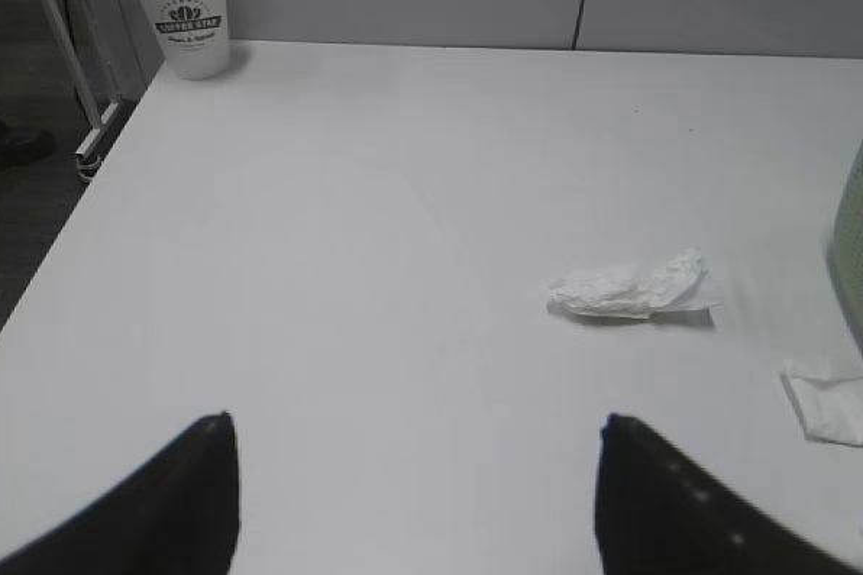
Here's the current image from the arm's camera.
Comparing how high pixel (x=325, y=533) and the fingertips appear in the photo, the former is lower.
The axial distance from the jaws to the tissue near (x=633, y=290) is 0.324 m.
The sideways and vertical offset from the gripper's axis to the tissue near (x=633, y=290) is 0.142 m to the right and 0.092 m down.
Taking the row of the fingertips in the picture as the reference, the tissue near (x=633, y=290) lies above it.
